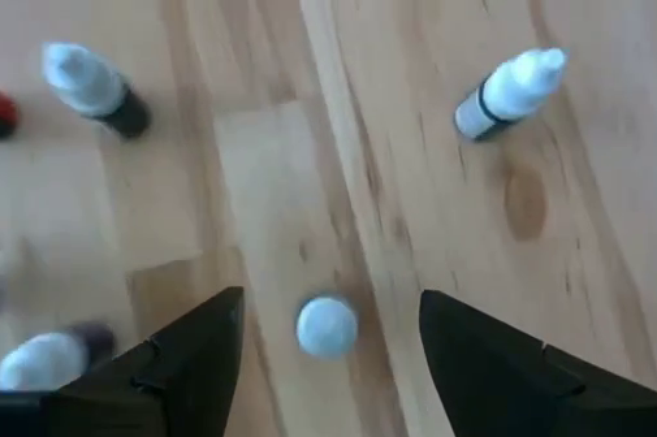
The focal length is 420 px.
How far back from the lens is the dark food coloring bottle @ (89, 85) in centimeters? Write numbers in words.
twelve centimetres

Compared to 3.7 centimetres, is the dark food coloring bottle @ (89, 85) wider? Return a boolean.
false

